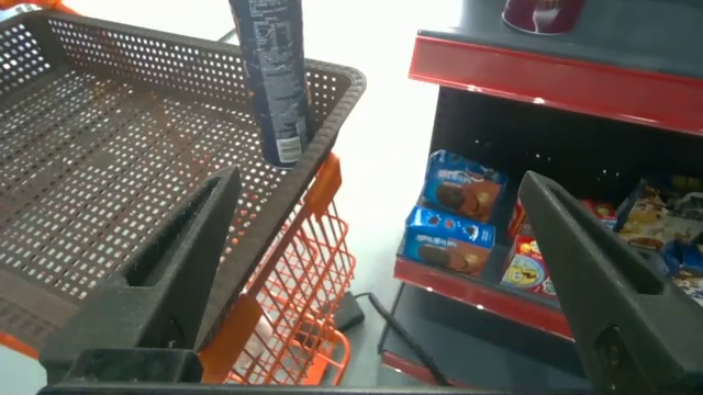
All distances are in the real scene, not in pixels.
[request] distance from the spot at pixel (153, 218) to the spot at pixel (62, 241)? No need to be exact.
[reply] 91 mm
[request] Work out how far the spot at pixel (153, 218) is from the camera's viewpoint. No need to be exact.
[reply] 382 mm
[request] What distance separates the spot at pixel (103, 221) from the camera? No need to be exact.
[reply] 380 mm
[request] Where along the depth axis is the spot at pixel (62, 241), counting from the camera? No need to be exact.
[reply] 365 mm
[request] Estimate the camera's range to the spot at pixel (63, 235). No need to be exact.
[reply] 369 mm
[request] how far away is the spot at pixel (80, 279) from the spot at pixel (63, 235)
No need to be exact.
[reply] 64 mm
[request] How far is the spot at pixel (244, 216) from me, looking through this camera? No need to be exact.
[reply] 381 mm
